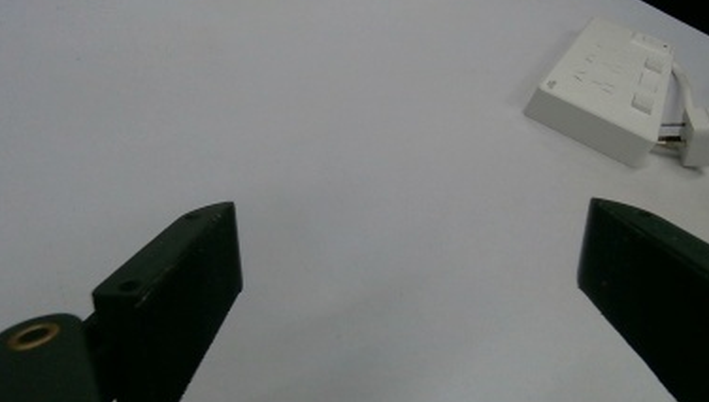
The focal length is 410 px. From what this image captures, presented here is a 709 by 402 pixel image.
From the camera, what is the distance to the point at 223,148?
0.744 ft

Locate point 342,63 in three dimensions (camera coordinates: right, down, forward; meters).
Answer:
(-0.009, -0.105, 0.312)

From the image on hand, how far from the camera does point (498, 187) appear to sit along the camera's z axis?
0.798 ft

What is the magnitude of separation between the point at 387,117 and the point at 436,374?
0.17 m

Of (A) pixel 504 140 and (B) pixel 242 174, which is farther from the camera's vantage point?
(A) pixel 504 140

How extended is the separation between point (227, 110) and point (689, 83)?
1.391 feet

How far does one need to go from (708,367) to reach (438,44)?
0.34 metres

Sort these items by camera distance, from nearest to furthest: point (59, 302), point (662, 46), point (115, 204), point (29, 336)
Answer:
1. point (29, 336)
2. point (59, 302)
3. point (115, 204)
4. point (662, 46)

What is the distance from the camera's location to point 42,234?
0.572 feet

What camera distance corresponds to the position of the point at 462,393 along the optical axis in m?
0.16

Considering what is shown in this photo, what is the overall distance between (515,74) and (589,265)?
29.9cm

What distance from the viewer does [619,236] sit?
0.08m

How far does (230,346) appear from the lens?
0.16 meters

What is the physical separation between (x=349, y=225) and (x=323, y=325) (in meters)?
0.05

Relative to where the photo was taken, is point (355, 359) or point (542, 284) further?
point (542, 284)

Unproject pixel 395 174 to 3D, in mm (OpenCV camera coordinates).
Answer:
(24, -15, 236)

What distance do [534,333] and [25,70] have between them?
0.31 meters

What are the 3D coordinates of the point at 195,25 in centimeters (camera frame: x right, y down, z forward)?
(-12.1, -13.4, 31.2)

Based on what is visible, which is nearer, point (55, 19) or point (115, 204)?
point (115, 204)

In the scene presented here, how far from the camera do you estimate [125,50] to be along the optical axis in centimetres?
27.4

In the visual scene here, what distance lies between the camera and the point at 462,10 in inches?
17.01

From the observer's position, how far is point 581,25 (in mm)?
468

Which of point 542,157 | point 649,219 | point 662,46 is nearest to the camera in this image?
point 649,219
